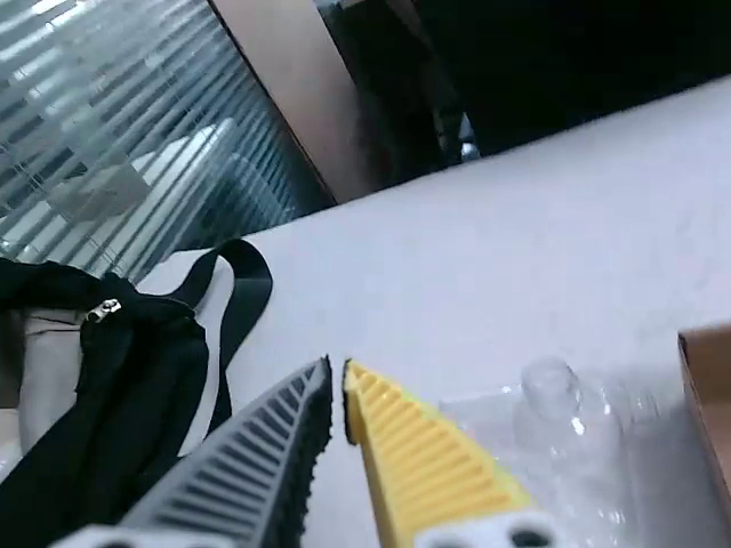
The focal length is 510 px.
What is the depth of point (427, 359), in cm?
35.7
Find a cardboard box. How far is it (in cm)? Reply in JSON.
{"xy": [704, 347], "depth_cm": 23.9}
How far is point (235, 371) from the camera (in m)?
0.433
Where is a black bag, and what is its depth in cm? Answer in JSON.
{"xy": [118, 440], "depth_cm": 36.3}
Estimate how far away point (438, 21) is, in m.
0.626
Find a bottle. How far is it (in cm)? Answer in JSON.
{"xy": [567, 425], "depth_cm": 28.4}
